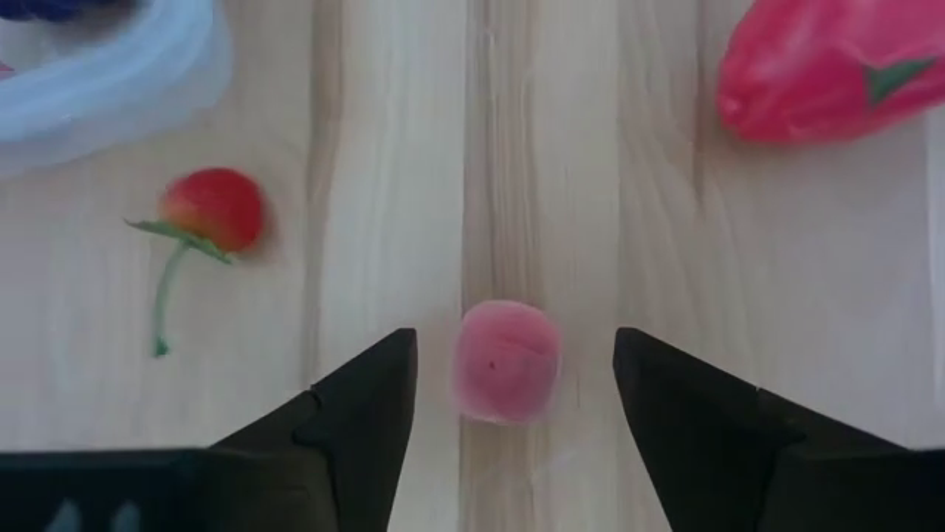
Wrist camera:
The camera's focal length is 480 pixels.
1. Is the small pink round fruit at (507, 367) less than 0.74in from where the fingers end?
Yes
